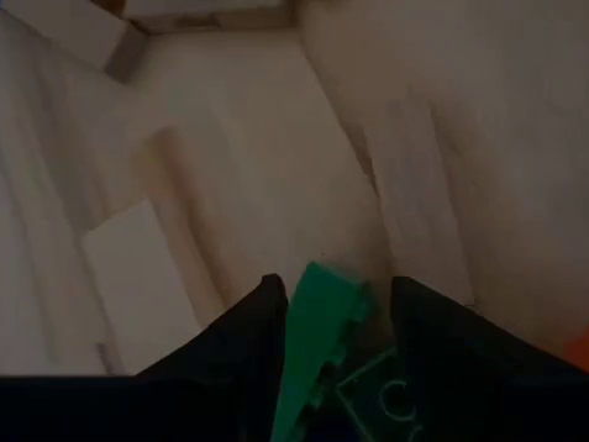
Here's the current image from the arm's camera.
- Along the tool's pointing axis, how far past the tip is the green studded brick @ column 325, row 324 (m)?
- 0.017 meters.
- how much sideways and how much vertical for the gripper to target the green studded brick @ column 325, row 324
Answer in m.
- Left by 0.005 meters and down by 0.020 meters.
